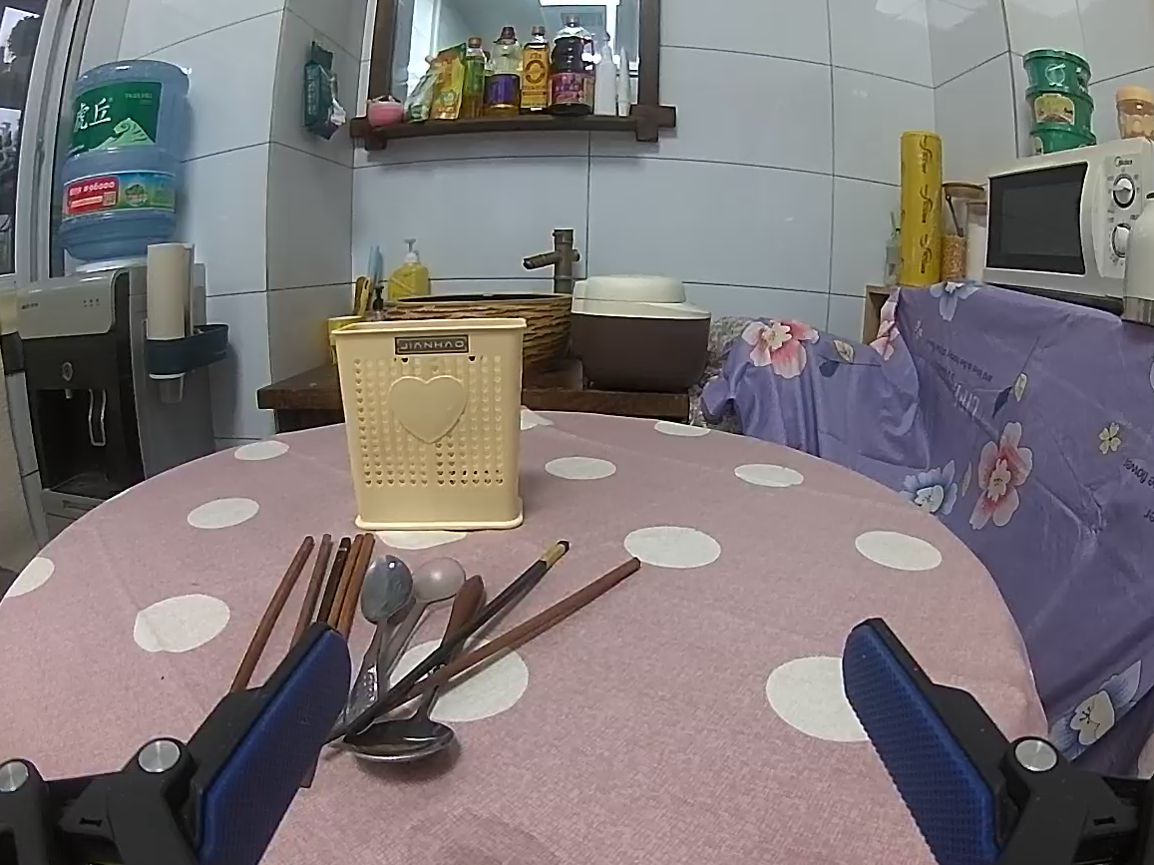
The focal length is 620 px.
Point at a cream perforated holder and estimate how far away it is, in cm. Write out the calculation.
Pixel: (436, 421)
Opposite edges: (346, 424), (519, 424)
Apparent size = 519 - 346 = 173 px
True size ~ 13.0 cm
Depth = focal length * true size / apparent size = 620 * 13.0 / 173 = 46.6 cm
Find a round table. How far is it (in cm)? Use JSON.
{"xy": [795, 805], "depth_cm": 20.4}
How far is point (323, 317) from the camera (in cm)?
127.8
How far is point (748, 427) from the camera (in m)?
0.966
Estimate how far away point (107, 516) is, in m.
0.438
